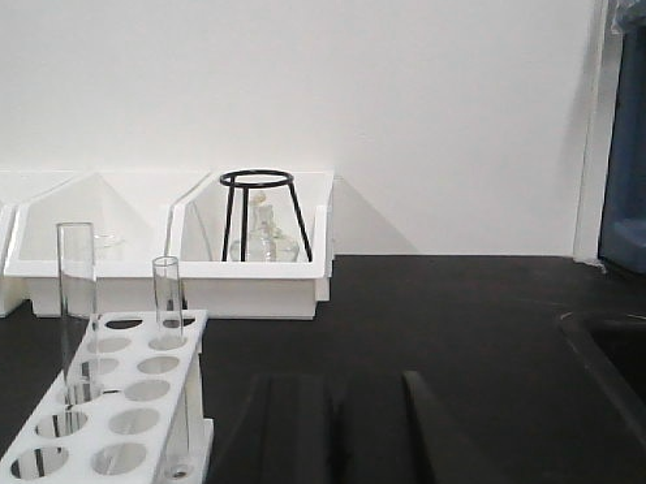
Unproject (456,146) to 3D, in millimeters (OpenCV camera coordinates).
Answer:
(170, -121, 817)

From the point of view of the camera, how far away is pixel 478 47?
0.781 m

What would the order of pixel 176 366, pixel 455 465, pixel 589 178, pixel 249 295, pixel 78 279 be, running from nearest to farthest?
pixel 455 465 < pixel 78 279 < pixel 176 366 < pixel 249 295 < pixel 589 178

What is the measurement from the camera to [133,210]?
0.845 m

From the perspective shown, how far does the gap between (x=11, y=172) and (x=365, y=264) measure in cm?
47.4

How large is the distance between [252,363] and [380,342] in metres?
0.123

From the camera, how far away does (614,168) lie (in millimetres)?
791

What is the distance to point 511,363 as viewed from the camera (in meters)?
0.564

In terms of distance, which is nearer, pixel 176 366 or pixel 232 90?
pixel 176 366

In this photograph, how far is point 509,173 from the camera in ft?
2.703

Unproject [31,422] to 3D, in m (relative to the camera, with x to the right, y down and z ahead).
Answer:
(-0.138, 0.086, 0.309)

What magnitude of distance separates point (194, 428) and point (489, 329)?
0.328 metres

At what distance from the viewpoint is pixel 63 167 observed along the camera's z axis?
2.790ft

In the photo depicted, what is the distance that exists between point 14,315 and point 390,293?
40.0 cm

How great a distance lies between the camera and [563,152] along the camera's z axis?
81.3cm

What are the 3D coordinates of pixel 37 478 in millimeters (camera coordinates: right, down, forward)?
(-120, 100, 273)

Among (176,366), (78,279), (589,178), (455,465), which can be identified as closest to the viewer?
(455,465)

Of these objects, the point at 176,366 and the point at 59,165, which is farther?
the point at 59,165

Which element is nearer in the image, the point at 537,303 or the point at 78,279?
the point at 78,279

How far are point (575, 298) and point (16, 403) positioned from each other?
0.556 m

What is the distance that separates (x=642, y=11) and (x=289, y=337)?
49.3 centimetres

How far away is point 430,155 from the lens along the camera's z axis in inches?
32.36

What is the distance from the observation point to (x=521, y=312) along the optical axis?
669mm
